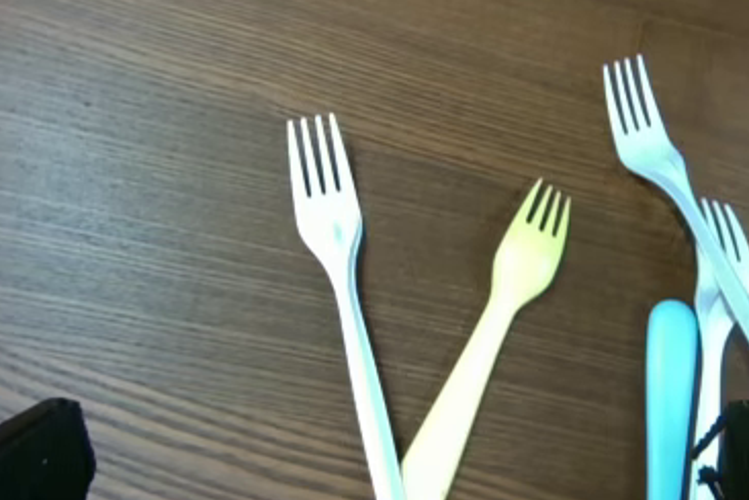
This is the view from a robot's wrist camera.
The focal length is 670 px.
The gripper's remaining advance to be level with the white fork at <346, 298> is 0.149 m.
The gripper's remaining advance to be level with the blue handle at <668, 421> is 0.131 m.
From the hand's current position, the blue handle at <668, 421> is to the right.
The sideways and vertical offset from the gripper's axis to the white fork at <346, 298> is 0.024 m left and 0.081 m down.
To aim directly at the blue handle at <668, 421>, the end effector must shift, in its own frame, down.
